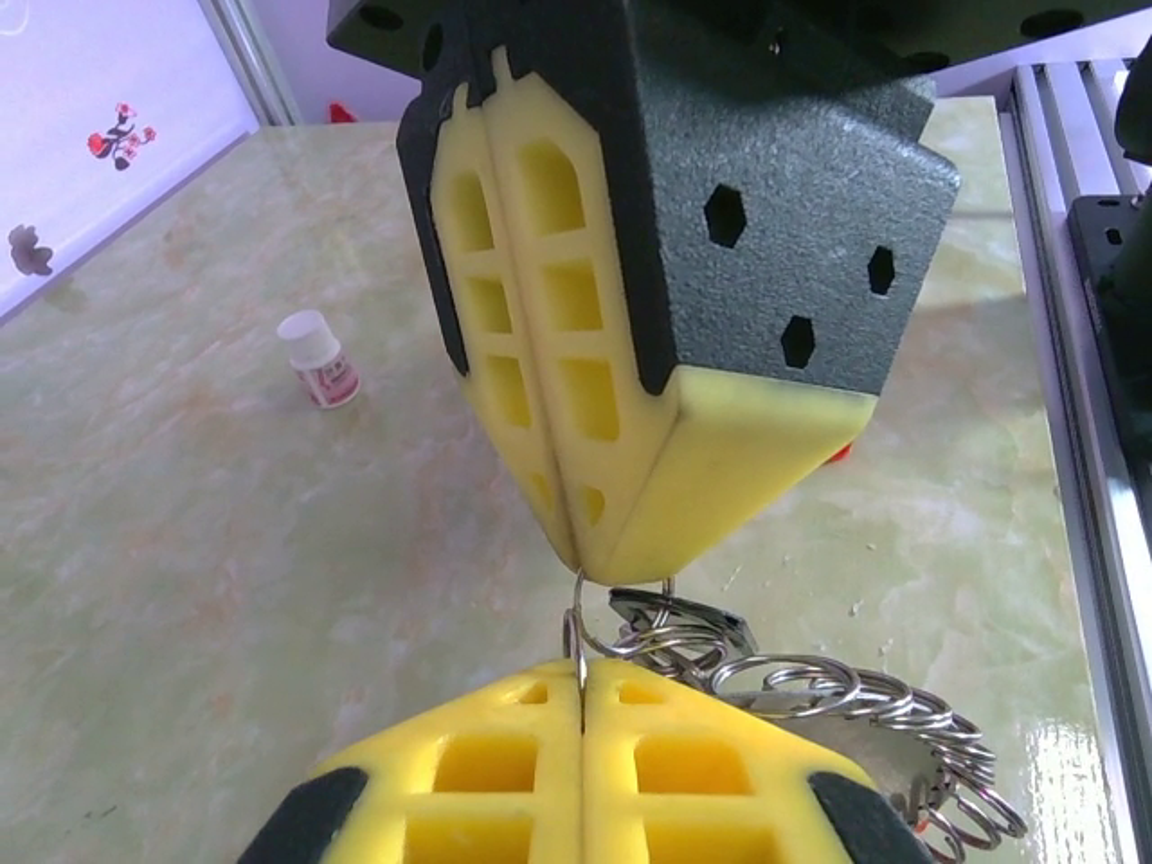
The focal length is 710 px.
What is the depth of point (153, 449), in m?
0.408
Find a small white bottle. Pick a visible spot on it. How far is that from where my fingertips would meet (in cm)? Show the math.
Where the fingertips would meet: pixel (584, 652), depth ≈ 9.5 cm
Small white bottle: pixel (317, 359), depth ≈ 38.3 cm
Ahead = object depth − fingertip depth = 38.3 − 9.5 = 28.8 cm
Right of the fingertips ≈ -14.1 cm
Down from the fingertips ≈ -6.9 cm
Distance = √(ahead² + right² + down²) = √(28.8² + (-14.1)² + (-6.9)²) = 32.8 cm
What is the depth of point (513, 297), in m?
0.088
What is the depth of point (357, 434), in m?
0.386
